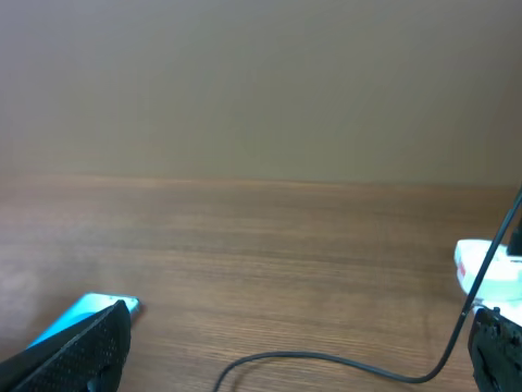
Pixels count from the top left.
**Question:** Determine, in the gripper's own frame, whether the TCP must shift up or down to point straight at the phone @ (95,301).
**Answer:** Move the gripper down.

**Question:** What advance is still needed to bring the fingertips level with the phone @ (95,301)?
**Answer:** 21.2 centimeters.

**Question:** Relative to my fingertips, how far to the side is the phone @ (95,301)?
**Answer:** I'd say 21.6 centimeters to the left.

